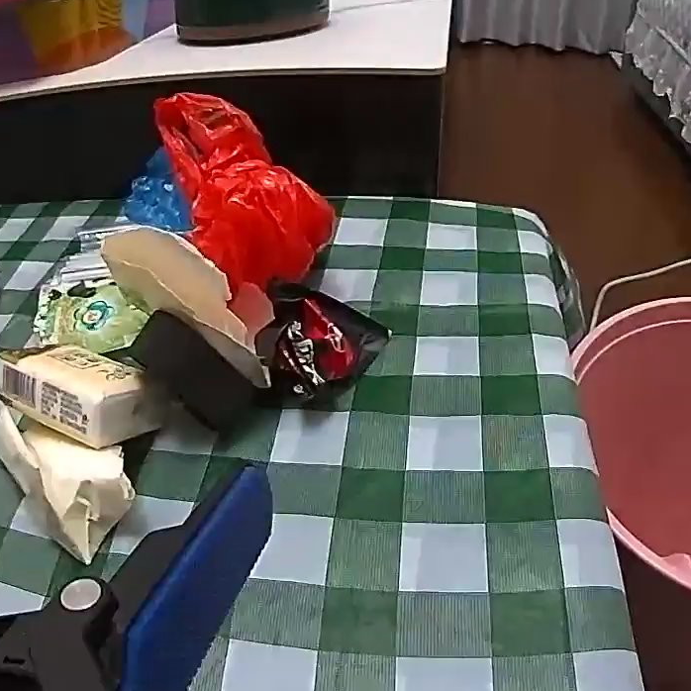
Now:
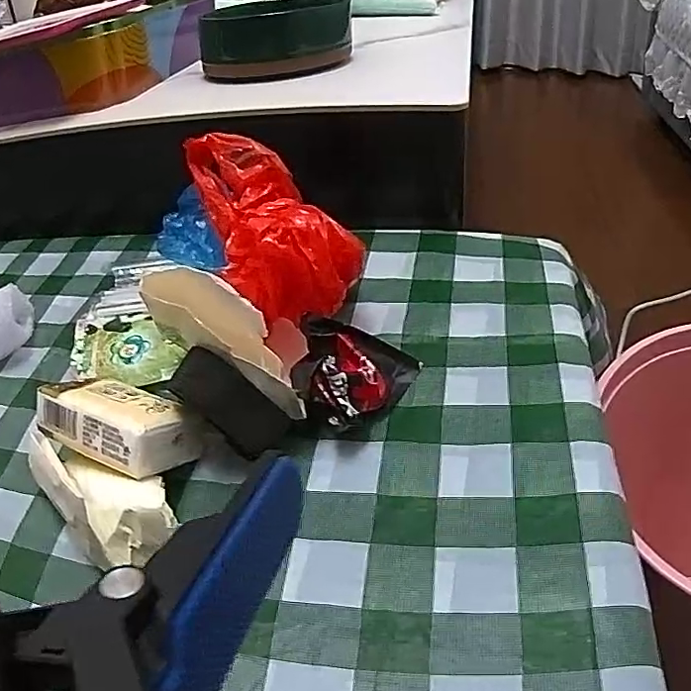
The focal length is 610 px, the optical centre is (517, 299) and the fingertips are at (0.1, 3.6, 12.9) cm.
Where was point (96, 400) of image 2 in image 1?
[56, 366]
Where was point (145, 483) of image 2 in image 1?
[103, 453]
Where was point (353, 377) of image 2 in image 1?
[320, 344]
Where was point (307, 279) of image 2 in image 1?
[274, 243]
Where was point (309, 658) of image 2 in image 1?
[270, 638]
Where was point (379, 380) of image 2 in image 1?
[346, 348]
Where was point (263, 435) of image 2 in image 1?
[227, 404]
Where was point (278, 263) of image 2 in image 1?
[245, 226]
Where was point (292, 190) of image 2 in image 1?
[262, 151]
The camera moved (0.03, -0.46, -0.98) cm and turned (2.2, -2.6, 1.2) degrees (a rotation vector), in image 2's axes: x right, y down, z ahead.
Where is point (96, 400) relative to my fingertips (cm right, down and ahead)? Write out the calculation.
Match in image 1: (56, 366)
Lens distortion: too large to triangulate
Depth by eye ≈ 22.5 cm
Right of the camera ≈ -19.1 cm
Down from the camera ≈ 4.6 cm
From the fingertips = (right, down, depth) − fingertips = (-19.1, 4.6, 22.5) − (0.1, 3.6, 12.9) = (-19.2, 1.0, 9.6) cm
Between the fingers? no
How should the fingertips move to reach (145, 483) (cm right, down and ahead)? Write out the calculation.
Match in image 1: (103, 453)
Lens distortion: too large to triangulate
Depth by eye ≈ 21.1 cm
Right of the camera ≈ -15.5 cm
Down from the camera ≈ 7.7 cm
From the fingertips = (right, down, depth) − fingertips = (-15.5, 7.7, 21.1) − (0.1, 3.6, 12.9) = (-15.6, 4.1, 8.2) cm
Between the fingers? no
